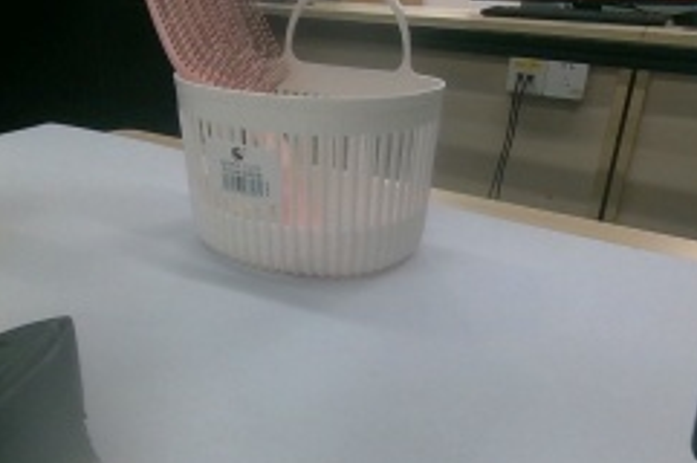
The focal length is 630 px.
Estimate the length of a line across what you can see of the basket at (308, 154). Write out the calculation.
True span ≈ 14.2 cm
Edge pixels: (186, 146), (438, 111)
Span in the image = √((438 − 186)² + (146 − 111)²) = 254 px
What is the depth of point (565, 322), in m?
0.318
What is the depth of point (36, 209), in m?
0.448
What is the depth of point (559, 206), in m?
1.515
